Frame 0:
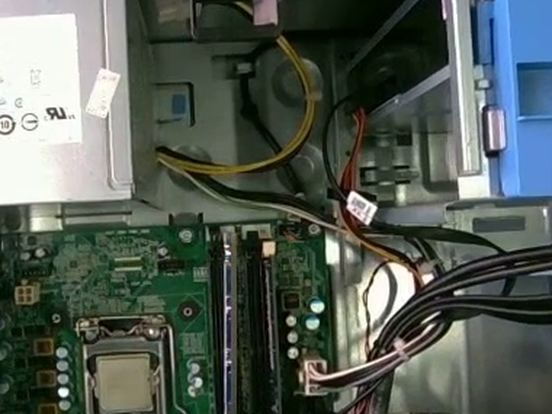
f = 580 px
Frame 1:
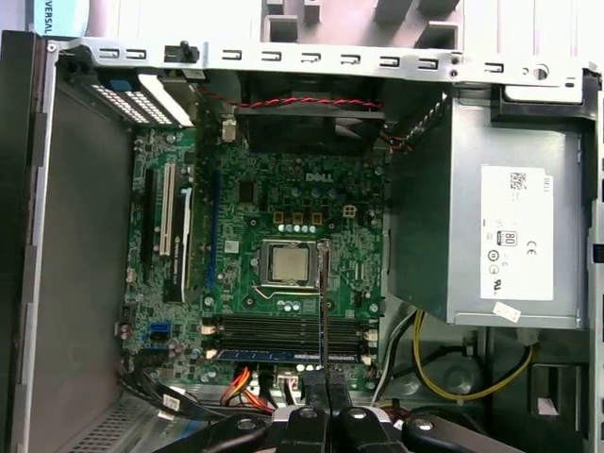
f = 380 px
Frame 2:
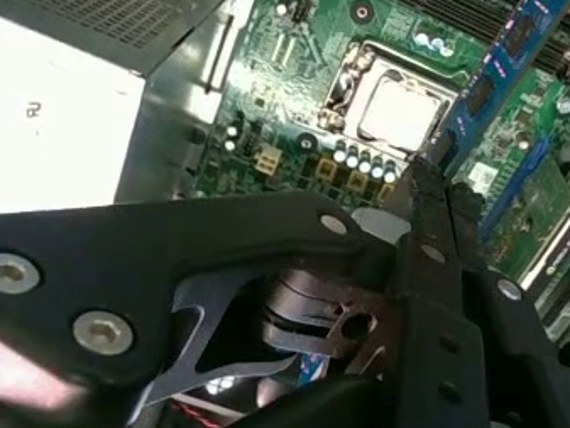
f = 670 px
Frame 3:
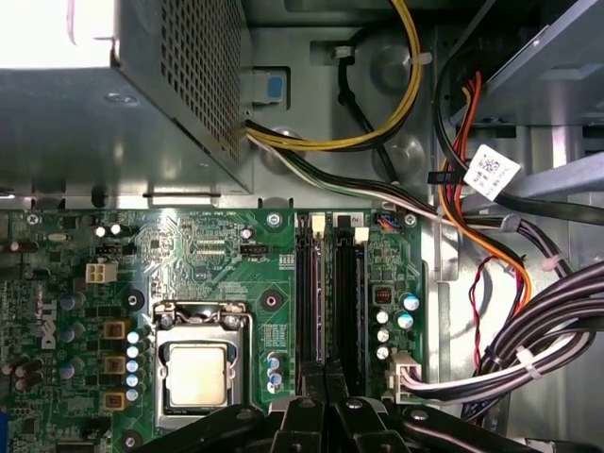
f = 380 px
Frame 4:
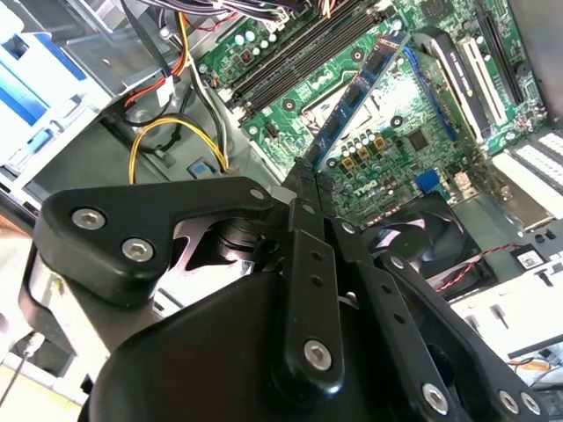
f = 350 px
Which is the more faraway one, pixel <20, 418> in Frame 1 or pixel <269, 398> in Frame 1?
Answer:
pixel <269, 398> in Frame 1
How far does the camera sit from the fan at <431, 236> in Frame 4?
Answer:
288 mm
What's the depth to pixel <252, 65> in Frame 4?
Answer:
310 mm
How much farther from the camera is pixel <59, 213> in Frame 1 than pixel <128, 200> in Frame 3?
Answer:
51 mm
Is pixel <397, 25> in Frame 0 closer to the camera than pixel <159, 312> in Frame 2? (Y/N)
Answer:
N
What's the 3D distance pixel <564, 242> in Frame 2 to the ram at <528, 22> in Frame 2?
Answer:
157 mm
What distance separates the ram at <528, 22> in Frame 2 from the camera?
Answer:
162 mm
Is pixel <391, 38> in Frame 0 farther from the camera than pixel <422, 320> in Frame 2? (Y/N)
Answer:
Y
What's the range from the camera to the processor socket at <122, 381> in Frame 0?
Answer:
310 mm
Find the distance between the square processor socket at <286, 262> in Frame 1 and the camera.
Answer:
352 mm
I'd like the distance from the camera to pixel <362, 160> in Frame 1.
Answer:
362 mm
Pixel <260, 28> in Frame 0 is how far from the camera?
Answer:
194 mm
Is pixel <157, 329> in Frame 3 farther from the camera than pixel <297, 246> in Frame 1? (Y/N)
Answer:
N
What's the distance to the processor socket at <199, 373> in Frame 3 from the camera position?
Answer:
192 mm
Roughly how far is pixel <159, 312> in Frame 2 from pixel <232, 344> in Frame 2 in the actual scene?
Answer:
29 mm
